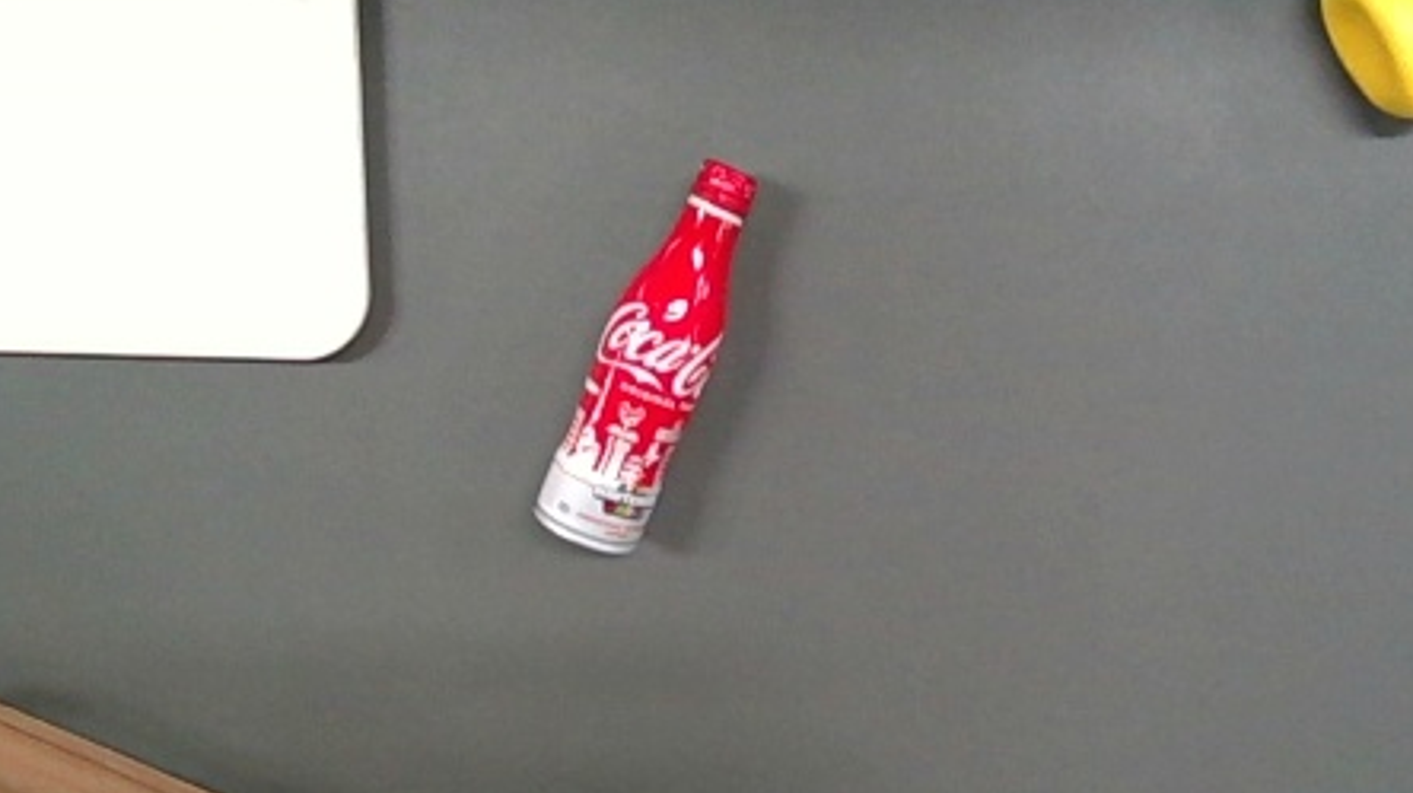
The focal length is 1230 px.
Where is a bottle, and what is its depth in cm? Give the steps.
Pixel: (660, 339)
Endpoints: (576, 543), (732, 170)
Apparent size = √((732 − 576)² + (543 − 170)²) = 404 px
Physical size ≈ 18.6 cm
Depth = focal length × physical size ÷ apparent size = 1230 × 18.6 ÷ 404 = 56.6 cm
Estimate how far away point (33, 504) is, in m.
0.646
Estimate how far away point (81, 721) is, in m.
0.664
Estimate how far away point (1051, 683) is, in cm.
61.6
